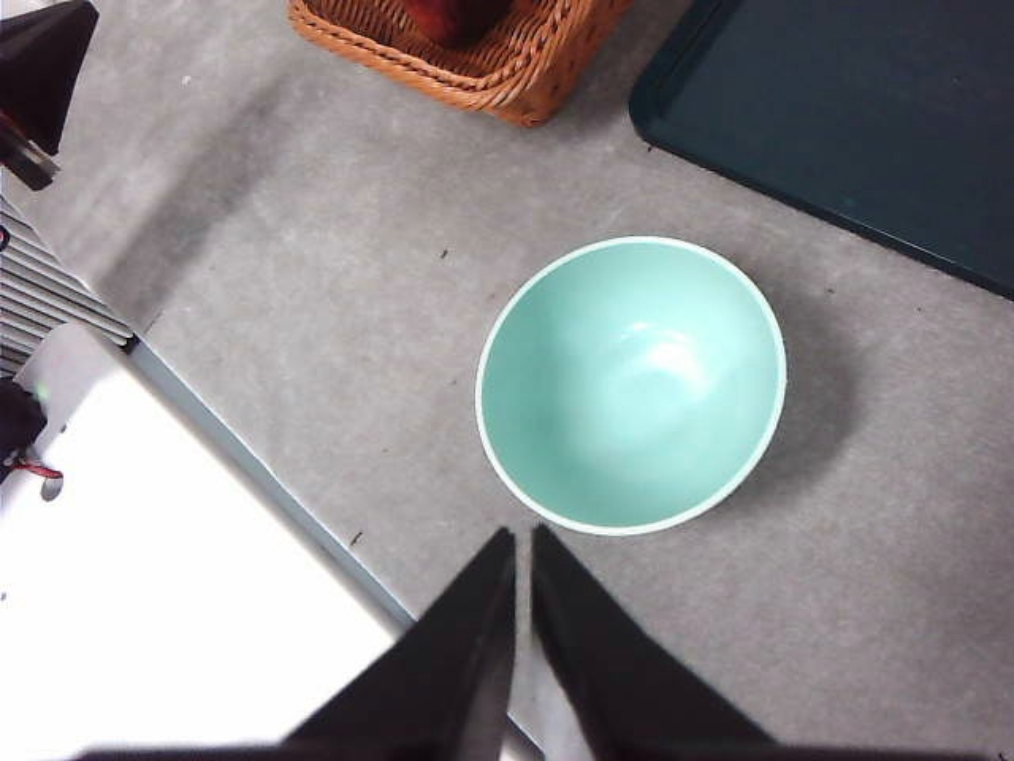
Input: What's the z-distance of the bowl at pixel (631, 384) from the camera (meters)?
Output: 0.327
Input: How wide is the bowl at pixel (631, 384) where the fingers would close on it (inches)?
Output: 4.7
